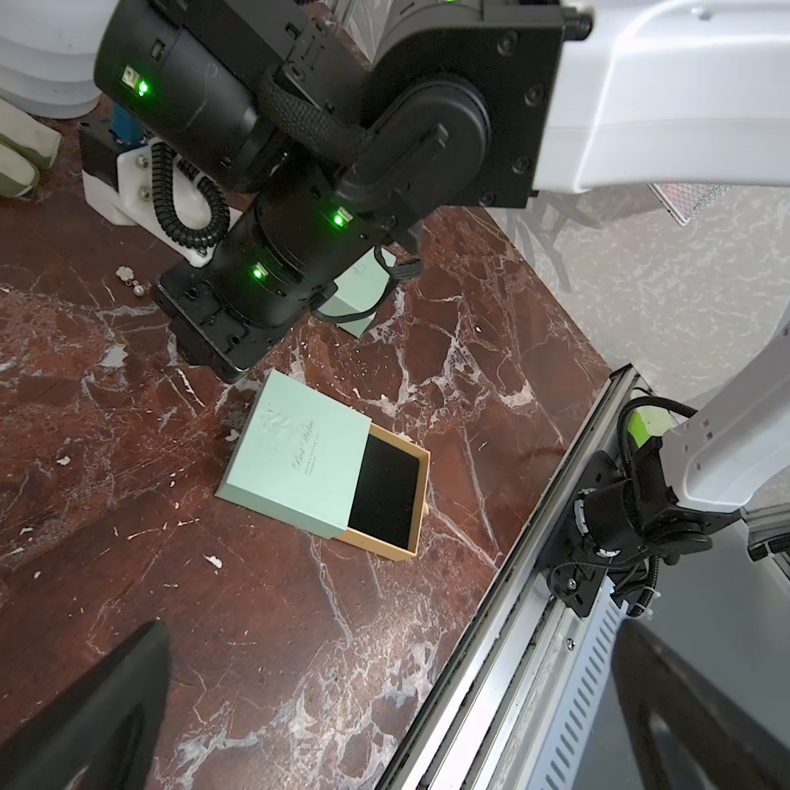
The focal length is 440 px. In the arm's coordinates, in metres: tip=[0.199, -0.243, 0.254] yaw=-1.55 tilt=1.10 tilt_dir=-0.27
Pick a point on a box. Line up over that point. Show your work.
Box: pixel (321, 470)
Where the gripper would land: (198, 671)
Offset right in the image ≈ 0.056 m
Offset up in the image ≈ 0.122 m
Image right, in the arm's axes = (cos(yaw), sin(yaw)) = (cos(-1.55), sin(-1.55)) = (0.021, -1.000)
Image up, in the arm's axes = (-sin(yaw), cos(yaw)) = (1.000, 0.021)
Move = offset right × image right + offset up × image up = 0.056 × (0.021, -1.000) + 0.122 × (1.000, 0.021) = (0.123, -0.053) m
Target = tip + move = (0.199, -0.243) + (0.123, -0.053) = (0.322, -0.296) m
Length of the move = √(0.123² + (-0.053)²) = 0.134 m
Lined up to begin with (within 0.02 m)? 0.134 ≥ 0.02, so no
